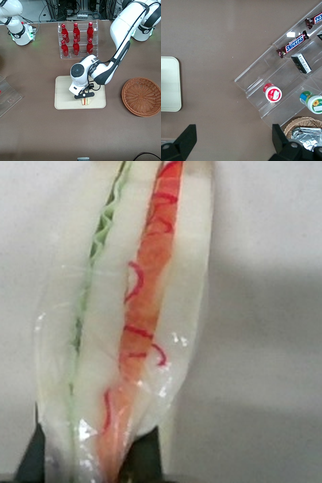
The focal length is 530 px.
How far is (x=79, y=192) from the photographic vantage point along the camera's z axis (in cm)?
20.0

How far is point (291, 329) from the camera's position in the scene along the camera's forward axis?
0.712 ft

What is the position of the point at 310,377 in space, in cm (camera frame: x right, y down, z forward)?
(6.2, 2.3, 22.2)

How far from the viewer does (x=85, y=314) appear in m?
0.15

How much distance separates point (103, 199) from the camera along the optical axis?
0.576 feet

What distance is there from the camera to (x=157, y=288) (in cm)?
15.4

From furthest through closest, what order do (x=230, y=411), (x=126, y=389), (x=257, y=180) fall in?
(x=230, y=411) > (x=257, y=180) > (x=126, y=389)

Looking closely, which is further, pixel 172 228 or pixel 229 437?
pixel 229 437

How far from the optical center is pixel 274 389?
0.734 feet

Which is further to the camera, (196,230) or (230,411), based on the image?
(230,411)

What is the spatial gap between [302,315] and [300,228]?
3.6 cm

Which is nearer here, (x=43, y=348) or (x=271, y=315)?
(x=43, y=348)

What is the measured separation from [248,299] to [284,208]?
0.04 meters

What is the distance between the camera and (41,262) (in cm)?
21.6

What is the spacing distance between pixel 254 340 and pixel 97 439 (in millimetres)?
102

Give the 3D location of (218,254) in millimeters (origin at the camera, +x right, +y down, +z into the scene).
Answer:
(23, -27, 211)

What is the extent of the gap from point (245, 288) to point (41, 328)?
0.09 m

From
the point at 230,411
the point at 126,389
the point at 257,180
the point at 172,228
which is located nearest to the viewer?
the point at 126,389

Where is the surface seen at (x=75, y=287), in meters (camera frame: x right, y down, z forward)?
(-0.026, -0.010, 0.155)

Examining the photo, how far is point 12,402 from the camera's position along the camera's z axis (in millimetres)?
233

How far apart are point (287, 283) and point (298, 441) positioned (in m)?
0.07

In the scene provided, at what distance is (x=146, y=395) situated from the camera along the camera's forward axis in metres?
0.14
